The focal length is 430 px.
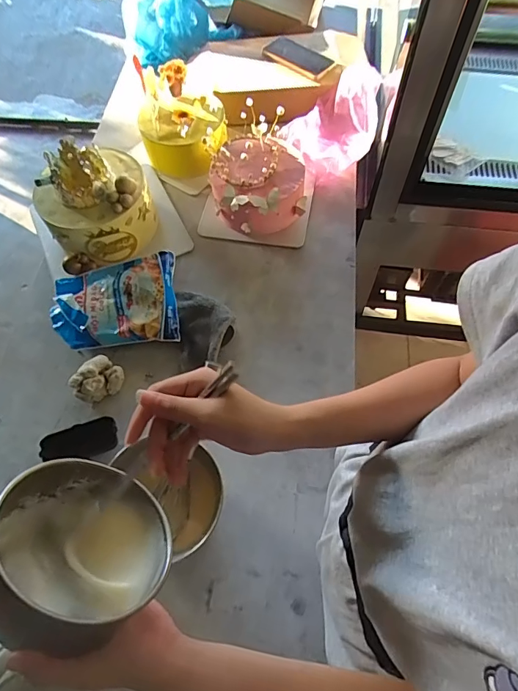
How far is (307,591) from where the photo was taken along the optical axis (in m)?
0.560

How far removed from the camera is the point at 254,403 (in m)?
0.332

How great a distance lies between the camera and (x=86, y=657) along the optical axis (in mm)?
303

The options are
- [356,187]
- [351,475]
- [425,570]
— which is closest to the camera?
[425,570]

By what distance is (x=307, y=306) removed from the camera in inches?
30.82

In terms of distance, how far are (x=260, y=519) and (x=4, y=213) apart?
5.785 feet

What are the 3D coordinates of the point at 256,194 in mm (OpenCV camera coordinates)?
(-5, -270, 771)

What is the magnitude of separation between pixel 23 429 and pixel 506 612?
681 millimetres

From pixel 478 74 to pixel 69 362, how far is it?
4.570 feet

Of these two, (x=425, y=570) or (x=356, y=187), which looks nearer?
(x=425, y=570)

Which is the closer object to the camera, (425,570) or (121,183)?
(425,570)

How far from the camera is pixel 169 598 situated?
0.556 metres

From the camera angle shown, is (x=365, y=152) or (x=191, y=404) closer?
(x=191, y=404)

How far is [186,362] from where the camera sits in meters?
0.706

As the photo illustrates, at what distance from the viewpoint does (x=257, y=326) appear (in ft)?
2.428

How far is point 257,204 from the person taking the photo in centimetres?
76.2

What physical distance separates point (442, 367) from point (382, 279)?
1.019 metres

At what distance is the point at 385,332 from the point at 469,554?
1.197 metres

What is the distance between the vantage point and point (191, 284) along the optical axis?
0.774 meters

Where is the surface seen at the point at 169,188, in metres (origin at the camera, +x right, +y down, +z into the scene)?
(-0.188, -0.329, 0.902)

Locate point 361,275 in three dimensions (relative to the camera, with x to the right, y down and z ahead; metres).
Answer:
(0.275, -0.188, 1.158)

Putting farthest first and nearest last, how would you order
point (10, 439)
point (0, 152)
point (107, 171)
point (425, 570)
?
point (0, 152) > point (107, 171) > point (10, 439) > point (425, 570)

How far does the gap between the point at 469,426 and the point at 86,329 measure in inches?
23.91
